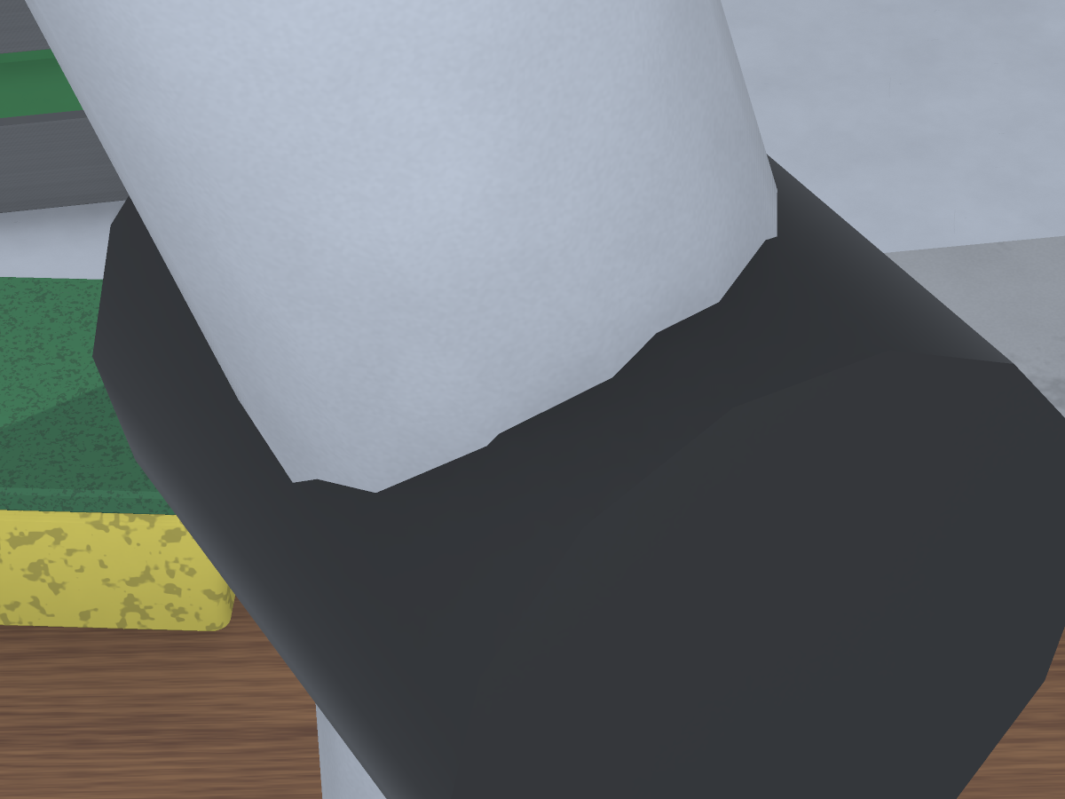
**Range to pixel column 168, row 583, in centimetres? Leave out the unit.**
57.5

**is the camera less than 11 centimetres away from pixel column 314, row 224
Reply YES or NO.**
NO

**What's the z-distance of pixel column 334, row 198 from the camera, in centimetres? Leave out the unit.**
27.6

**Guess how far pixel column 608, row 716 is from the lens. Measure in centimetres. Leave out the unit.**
30.9

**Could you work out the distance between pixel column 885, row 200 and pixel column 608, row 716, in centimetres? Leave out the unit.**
166.4

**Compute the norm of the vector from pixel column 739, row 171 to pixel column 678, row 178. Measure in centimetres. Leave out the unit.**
1.6

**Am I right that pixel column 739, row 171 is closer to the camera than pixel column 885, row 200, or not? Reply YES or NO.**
YES

